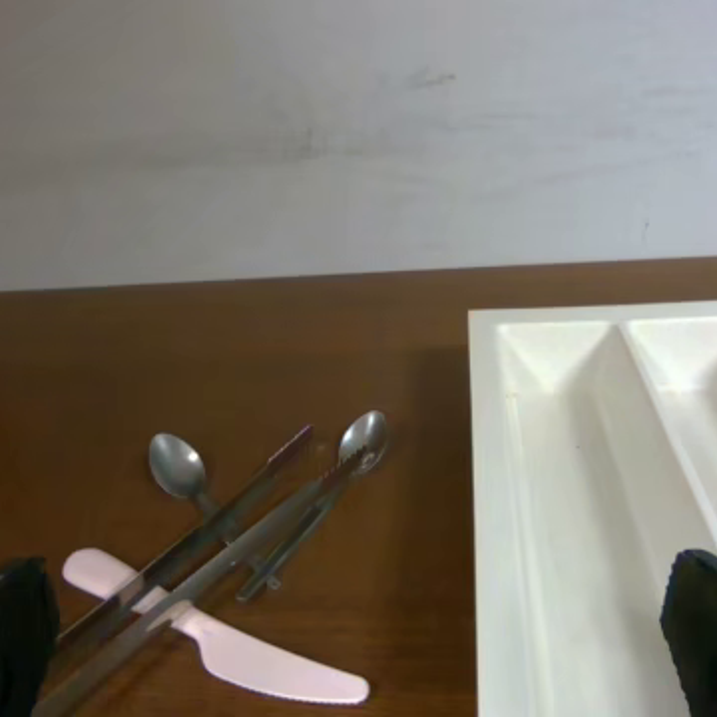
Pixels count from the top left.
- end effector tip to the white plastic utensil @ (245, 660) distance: 0.21 meters.
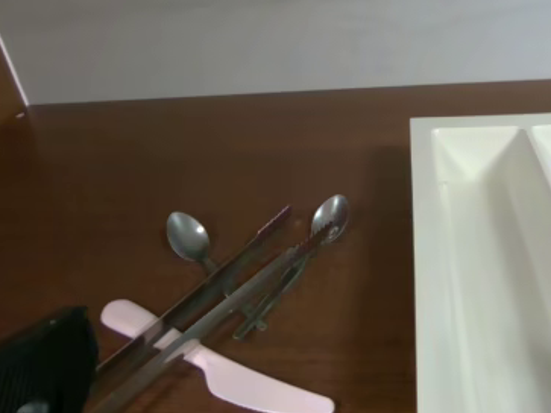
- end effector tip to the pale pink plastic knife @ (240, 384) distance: 0.21 meters.
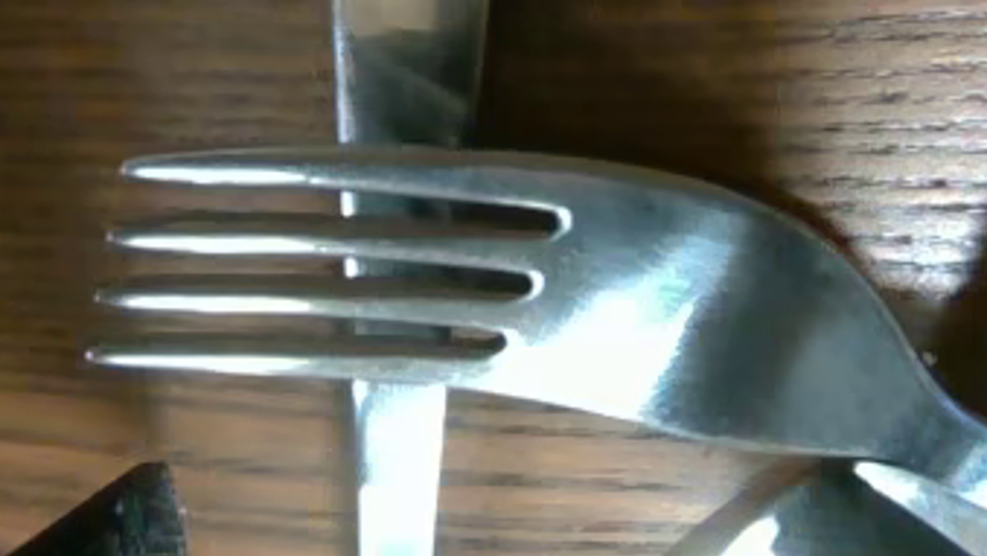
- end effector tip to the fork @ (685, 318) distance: 0.03 meters.
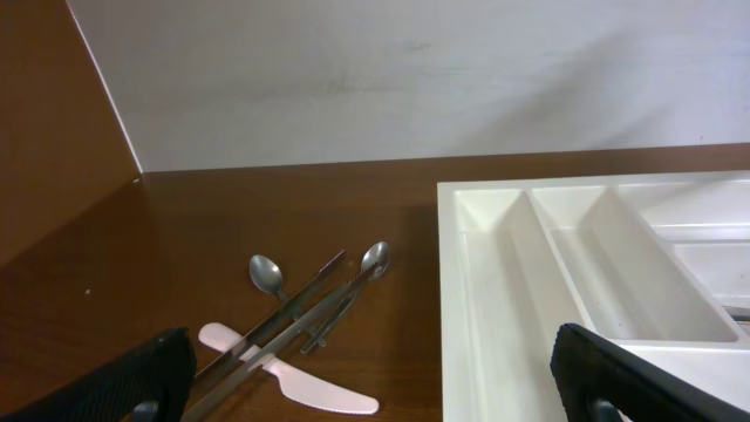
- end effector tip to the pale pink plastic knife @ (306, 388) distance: 0.21 meters.
